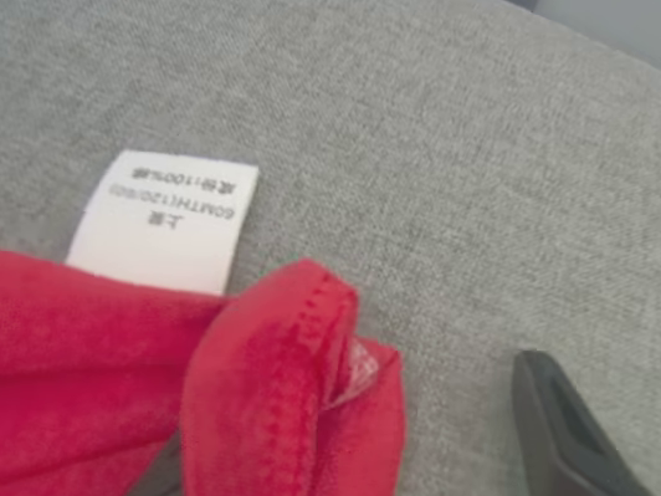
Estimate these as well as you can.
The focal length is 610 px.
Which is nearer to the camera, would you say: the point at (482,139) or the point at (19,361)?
the point at (19,361)
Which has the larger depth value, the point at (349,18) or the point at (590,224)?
the point at (349,18)
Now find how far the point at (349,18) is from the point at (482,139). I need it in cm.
4.2 cm
